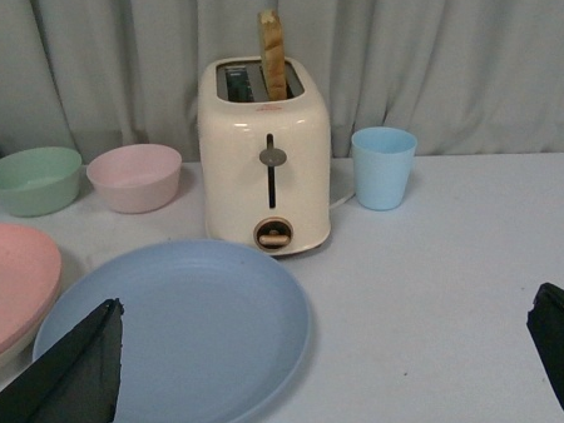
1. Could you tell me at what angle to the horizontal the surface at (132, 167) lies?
53 deg
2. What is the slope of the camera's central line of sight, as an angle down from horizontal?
33 deg
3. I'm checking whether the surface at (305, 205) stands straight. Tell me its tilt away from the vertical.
5 deg
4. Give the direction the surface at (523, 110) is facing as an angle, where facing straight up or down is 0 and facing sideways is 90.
84 deg
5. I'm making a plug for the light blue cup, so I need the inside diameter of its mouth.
8 cm
